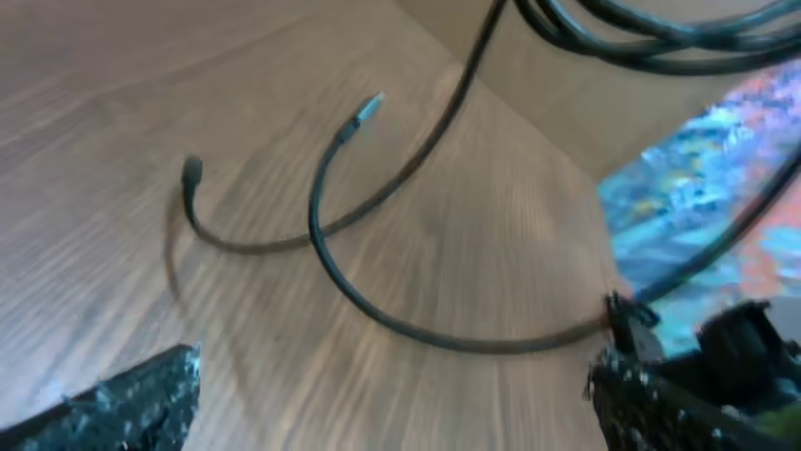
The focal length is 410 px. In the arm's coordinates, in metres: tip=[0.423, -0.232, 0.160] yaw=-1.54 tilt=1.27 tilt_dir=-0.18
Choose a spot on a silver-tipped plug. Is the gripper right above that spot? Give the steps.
Silver-tipped plug: pixel (369, 112)
Spot straight below the gripper: below the picture
Gap right in the picture: about 0.064 m
Gap up in the picture: about 0.399 m
Picture right, in the arm's axes = (cos(yaw), sin(yaw)) = (cos(-1.54), sin(-1.54)) = (0.031, -1.000)
Picture up, in the arm's axes = (-sin(yaw), cos(yaw)) = (1.000, 0.031)
Move = gap right * picture right + gap up * picture up = 0.064 * (0.031, -1.000) + 0.399 * (1.000, 0.031) = (0.401, -0.052) m
New position = tip + move = (0.423, -0.232) + (0.401, -0.052) = (0.824, -0.284) m
Length of the move = sqrt(0.401^2 + (-0.052)^2) = 0.404 m
Lined up (within 0.02 m)? 0.404 >= 0.02, so no
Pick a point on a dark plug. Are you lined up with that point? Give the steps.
Dark plug: pixel (192, 169)
Spot straight below the gripper: below the picture
Gap right in the picture: about -0.073 m
Gap up in the picture: about 0.191 m
Picture right, in the arm's axes = (cos(yaw), sin(yaw)) = (cos(-1.54), sin(-1.54)) = (0.031, -1.000)
Picture up, in the arm's axes = (-sin(yaw), cos(yaw)) = (1.000, 0.031)
Move = gap right * picture right + gap up * picture up = -0.073 * (0.031, -1.000) + 0.191 * (1.000, 0.031) = (0.189, 0.079) m
New position = tip + move = (0.423, -0.232) + (0.189, 0.079) = (0.612, -0.153) m
Length of the move = sqrt(0.189^2 + 0.079^2) = 0.205 m
Lined up (within 0.02 m)? 0.205 >= 0.02, so no
